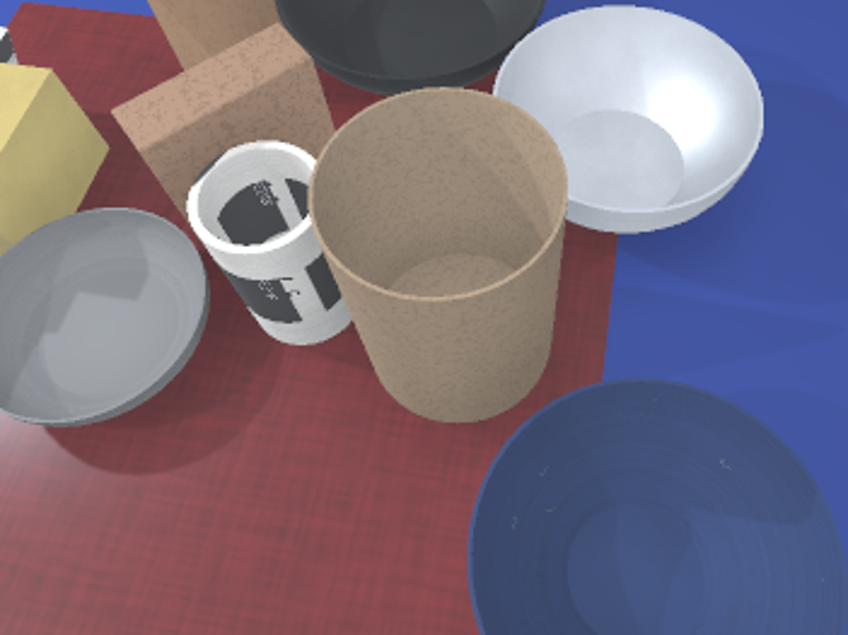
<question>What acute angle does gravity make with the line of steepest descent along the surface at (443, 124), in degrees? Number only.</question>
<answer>0</answer>
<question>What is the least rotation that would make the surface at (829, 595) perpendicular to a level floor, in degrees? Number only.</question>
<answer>24</answer>
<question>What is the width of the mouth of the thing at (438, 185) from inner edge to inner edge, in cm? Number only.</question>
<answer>9.3</answer>
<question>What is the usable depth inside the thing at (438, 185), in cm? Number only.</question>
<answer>12.8</answer>
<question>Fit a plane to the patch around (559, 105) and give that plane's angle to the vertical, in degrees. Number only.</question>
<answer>46</answer>
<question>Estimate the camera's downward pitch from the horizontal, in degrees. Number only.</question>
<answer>63</answer>
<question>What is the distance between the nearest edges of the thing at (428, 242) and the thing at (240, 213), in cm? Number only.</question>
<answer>0.9</answer>
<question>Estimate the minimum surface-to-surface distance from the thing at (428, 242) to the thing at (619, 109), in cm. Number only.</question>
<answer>2.1</answer>
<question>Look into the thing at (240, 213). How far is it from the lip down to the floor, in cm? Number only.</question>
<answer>8.8</answer>
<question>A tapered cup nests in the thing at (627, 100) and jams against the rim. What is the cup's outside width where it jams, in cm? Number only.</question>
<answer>13.7</answer>
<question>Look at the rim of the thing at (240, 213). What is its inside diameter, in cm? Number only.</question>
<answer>5.1</answer>
